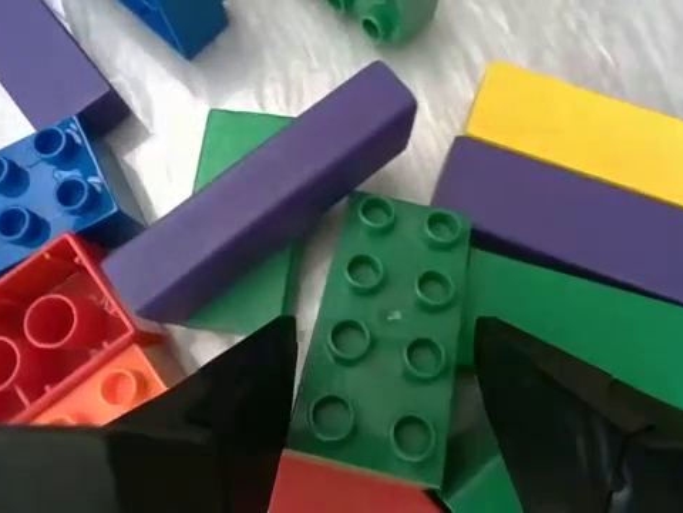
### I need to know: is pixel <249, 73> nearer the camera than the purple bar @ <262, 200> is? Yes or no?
no

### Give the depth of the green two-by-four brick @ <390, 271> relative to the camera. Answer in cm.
10.7

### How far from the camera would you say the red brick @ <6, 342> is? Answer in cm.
10.8

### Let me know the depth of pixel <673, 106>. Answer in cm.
14.4

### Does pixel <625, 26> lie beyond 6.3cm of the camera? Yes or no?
yes

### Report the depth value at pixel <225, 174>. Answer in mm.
99

